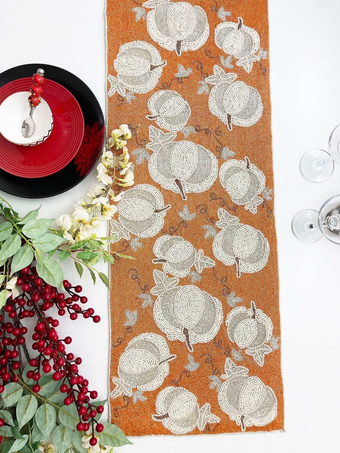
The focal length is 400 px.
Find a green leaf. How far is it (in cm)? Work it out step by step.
Pixel: (46, 418)
Edge pixels: (45, 403), (46, 437)
Size in pixels = sqrt((46 - 45)**2 + (437 - 403)**2) = 34 px
Actual size ~ 6.2 cm
Distance = focal length * actual size / size in pixels = 400 * 6.2 / 34 = 72.9 cm
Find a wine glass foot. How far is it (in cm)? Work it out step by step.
Pixel: (316, 166)
Edge pixels: (299, 165), (333, 166)
Size in pixels = sqrt((333 - 299)**2 + (166 - 165)**2) = 34 px
Actual size ~ 7.6 cm
Distance = focal length * actual size / size in pixels = 400 * 7.6 / 34 = 89.4 cm
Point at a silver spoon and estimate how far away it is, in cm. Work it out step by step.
Pixel: (29, 120)
Edge pixels: (26, 138), (40, 69)
Size in pixels = sqrt((40 - 26)**2 + (138 - 69)**2) = 70 px
Actual size ~ 13.7 cm
Distance = focal length * actual size / size in pixels = 400 * 13.7 / 70 = 78.3 cm
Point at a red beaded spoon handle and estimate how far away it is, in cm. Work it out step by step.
Pixel: (36, 88)
Edge pixels: (33, 106), (40, 68)
Size in pixels = sqrt((40 - 33)**2 + (106 - 68)**2) = 39 px
Actual size ~ 7.0 cm
Distance = focal length * actual size / size in pixels = 400 * 7.0 / 39 = 71.8 cm
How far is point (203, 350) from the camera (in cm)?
83.9
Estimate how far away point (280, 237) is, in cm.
87.7
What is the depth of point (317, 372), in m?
0.87
